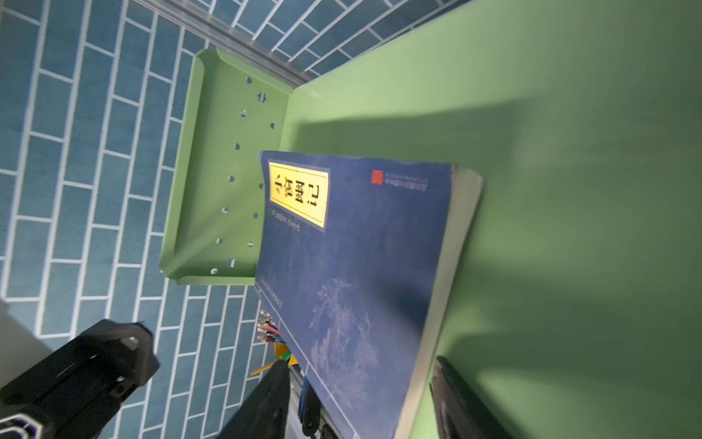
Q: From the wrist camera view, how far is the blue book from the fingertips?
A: Around 5.6cm
